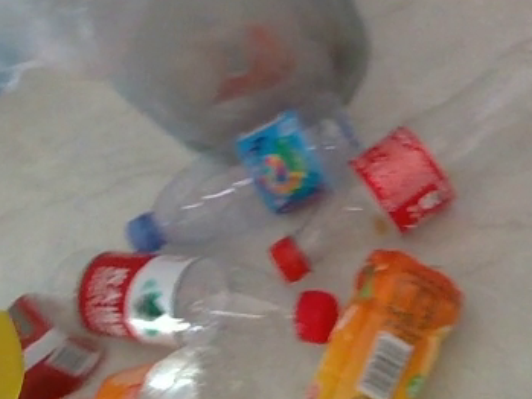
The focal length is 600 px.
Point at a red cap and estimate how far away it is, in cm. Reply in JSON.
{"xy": [316, 316], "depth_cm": 36.9}
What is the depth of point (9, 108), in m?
0.74
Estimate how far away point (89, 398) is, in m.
0.40
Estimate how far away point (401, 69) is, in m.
0.52
